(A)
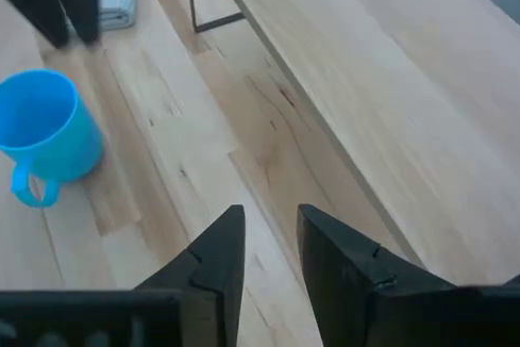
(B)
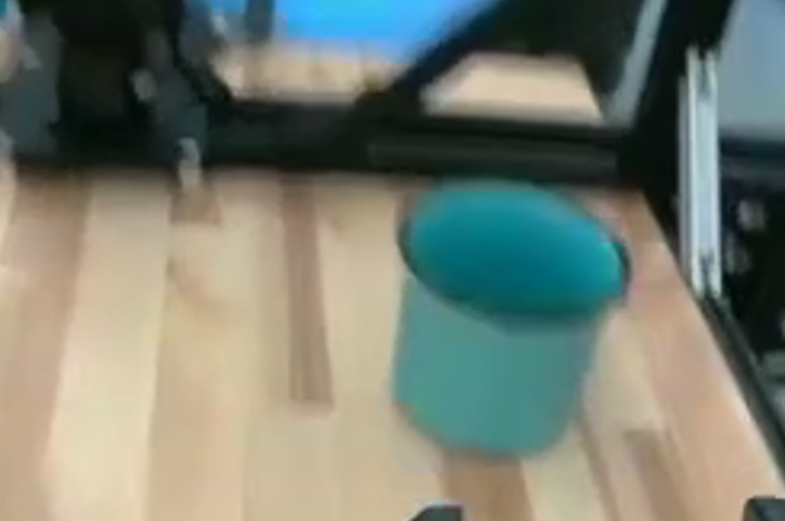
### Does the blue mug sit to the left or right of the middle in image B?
right

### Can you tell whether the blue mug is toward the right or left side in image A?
left

